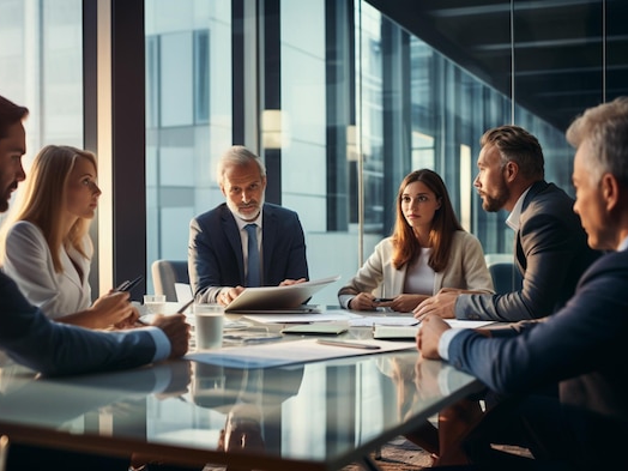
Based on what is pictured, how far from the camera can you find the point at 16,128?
72.1 inches

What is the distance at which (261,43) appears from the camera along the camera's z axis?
6291mm

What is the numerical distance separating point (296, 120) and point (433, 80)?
104 cm

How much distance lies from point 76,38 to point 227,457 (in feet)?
13.6

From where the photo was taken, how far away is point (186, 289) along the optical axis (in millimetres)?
3166

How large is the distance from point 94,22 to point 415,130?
7.69 ft

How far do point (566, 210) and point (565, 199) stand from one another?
0.25ft

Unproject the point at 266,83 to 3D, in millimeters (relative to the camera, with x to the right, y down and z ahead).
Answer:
(-350, -1125, 6284)

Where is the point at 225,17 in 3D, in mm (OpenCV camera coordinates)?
(-643, -1593, 6205)

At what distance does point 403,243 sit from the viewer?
3834 millimetres

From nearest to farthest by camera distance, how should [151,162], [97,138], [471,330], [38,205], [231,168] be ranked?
1. [471,330]
2. [38,205]
3. [231,168]
4. [97,138]
5. [151,162]

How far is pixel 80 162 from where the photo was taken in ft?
8.78

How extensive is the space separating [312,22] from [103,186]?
7.48ft

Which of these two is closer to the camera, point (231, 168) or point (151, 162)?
point (231, 168)

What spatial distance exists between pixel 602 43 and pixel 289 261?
268 cm

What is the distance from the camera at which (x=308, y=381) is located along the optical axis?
1.69 metres

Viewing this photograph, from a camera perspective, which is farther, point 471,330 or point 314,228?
point 314,228

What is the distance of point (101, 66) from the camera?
468cm

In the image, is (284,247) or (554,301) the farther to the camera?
(284,247)

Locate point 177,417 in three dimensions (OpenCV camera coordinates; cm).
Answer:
(-22, 29, 136)

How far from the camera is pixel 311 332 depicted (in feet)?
8.06

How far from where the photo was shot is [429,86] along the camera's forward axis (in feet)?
19.5

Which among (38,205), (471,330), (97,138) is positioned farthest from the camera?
(97,138)
